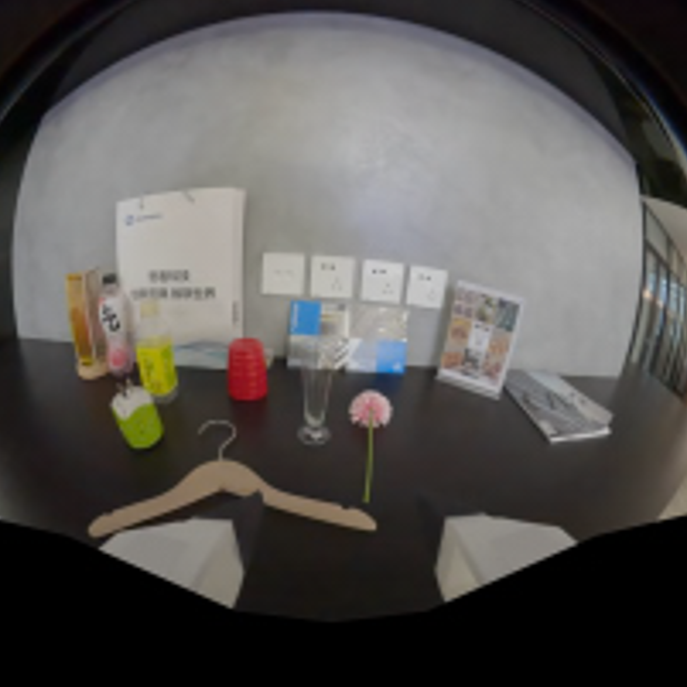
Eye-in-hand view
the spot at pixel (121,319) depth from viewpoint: 453 mm
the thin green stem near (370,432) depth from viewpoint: 424 mm
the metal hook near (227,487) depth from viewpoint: 291 mm
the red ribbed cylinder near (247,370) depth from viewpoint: 463 mm
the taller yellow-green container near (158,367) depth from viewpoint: 404 mm
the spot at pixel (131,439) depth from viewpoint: 302 mm
